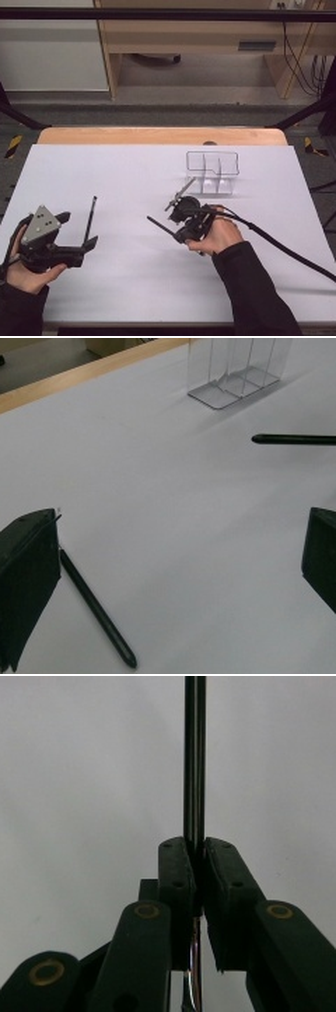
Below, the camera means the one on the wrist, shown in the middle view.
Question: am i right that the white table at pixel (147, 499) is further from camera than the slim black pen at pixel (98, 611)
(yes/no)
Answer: Yes

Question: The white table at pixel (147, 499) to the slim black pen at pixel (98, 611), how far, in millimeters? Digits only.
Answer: 110

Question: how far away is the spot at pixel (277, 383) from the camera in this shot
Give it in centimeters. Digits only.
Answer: 41.9

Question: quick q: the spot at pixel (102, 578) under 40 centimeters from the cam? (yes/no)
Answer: Yes

